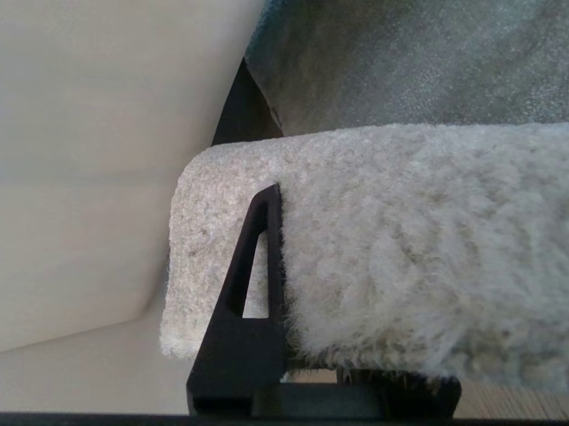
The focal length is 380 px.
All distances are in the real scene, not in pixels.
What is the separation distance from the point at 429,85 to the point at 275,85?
23.4 cm

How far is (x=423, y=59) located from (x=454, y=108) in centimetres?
5.0

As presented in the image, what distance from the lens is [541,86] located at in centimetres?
23.6

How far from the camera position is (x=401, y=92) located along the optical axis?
325 millimetres

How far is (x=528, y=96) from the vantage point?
0.795 feet

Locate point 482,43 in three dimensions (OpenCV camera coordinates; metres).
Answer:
(0.135, -0.116, 0.264)

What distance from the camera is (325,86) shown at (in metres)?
0.406

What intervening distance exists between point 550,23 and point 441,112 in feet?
0.278

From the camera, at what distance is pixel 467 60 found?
0.898ft

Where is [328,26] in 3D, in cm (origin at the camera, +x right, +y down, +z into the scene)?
(4.4, -19.2, 39.2)

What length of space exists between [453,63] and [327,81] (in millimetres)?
147

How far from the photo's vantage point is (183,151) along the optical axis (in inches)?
11.02

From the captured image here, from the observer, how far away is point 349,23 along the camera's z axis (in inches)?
14.35

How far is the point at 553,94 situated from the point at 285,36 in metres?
0.309

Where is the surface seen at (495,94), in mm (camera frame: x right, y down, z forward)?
(142, -79, 259)

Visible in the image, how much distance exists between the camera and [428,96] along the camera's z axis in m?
0.304

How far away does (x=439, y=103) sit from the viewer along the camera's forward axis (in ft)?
0.972

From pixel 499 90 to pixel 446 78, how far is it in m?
0.043
